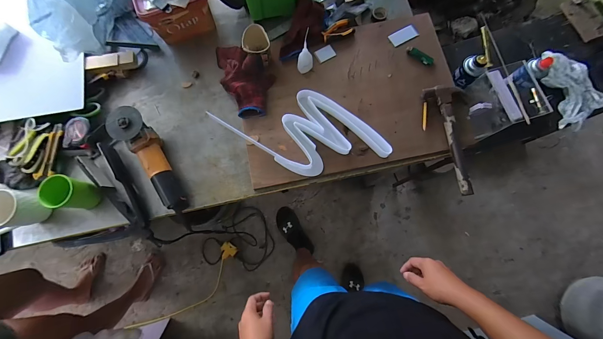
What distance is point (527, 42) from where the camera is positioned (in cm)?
95.4

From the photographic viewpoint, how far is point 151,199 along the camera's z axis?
0.725m

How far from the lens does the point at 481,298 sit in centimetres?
46.2

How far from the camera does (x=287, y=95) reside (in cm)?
73.8

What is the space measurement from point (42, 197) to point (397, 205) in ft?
4.466

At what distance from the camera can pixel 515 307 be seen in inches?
51.00

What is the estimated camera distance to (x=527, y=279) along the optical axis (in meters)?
1.316

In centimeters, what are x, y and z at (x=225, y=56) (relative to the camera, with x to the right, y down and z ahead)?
(-21.6, -31.9, 74.4)

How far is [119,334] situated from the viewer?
2.900ft

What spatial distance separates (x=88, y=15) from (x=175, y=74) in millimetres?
219

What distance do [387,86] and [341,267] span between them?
3.105ft

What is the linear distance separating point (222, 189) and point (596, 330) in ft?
5.280

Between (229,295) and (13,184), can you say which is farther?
(229,295)

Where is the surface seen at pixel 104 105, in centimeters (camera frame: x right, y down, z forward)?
(-55.3, -17.9, 73.9)

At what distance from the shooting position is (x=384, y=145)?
65.6 centimetres

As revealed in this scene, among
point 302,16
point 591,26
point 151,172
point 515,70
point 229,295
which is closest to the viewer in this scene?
point 151,172

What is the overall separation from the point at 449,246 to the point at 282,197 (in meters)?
0.909

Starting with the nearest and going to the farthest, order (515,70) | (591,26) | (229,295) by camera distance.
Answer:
(515,70), (591,26), (229,295)

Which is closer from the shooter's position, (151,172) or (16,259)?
(151,172)

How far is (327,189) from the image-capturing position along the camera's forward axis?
1.419m

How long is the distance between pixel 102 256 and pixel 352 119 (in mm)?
1440

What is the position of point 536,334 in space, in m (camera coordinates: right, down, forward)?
(0.350, 0.245, 0.391)
